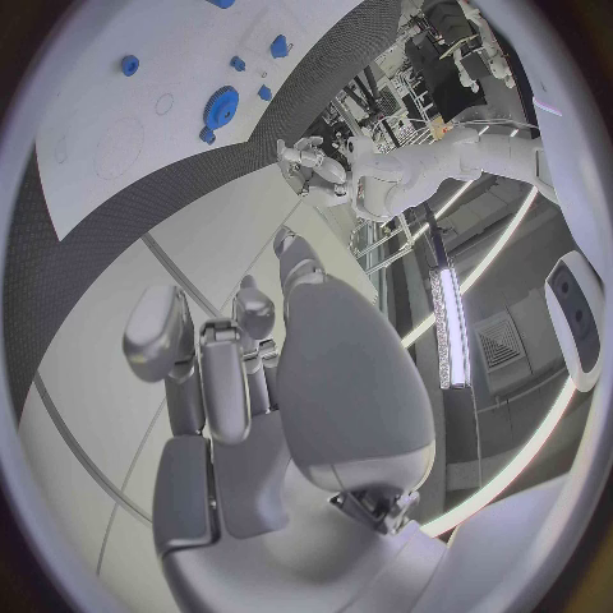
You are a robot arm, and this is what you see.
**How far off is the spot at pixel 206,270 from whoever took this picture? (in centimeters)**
89.7 cm.

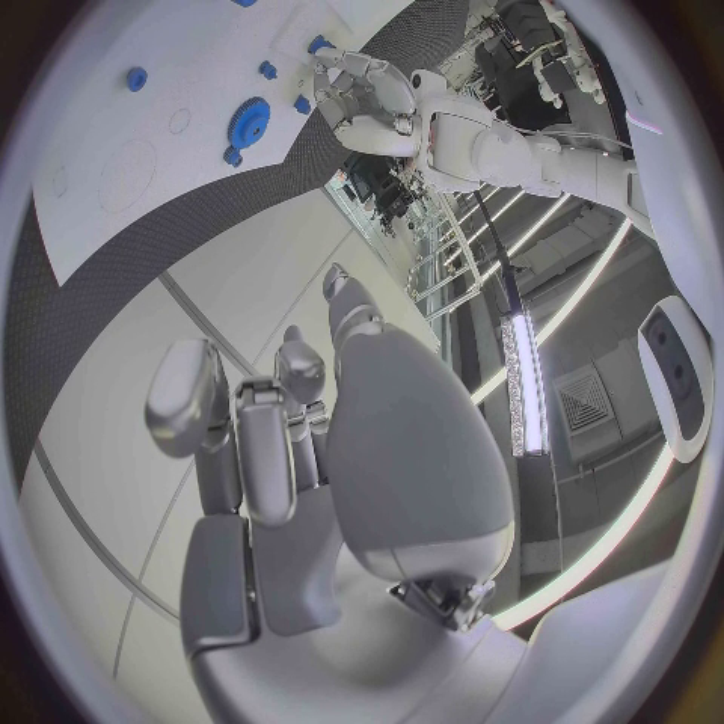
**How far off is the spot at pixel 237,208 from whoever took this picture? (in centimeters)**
32.5 cm.

